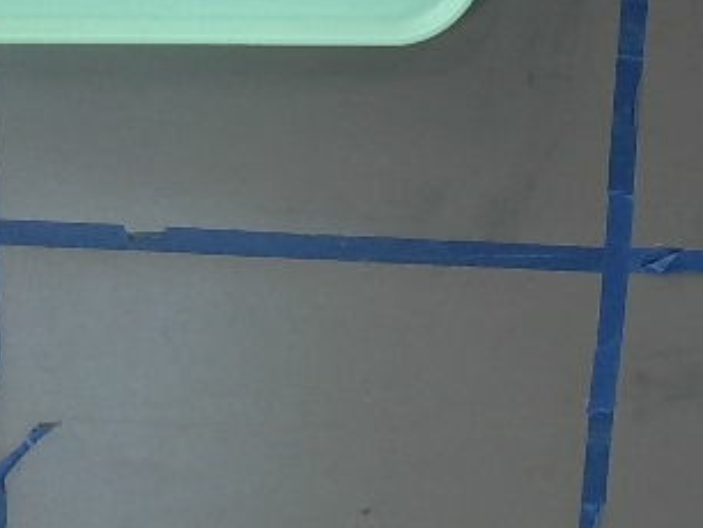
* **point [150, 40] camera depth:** 39.5 cm
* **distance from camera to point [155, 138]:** 41.3 cm
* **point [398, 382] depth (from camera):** 42.4 cm
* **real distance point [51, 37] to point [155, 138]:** 5.0 cm
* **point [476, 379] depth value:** 42.1 cm
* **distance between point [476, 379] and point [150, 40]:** 17.7 cm
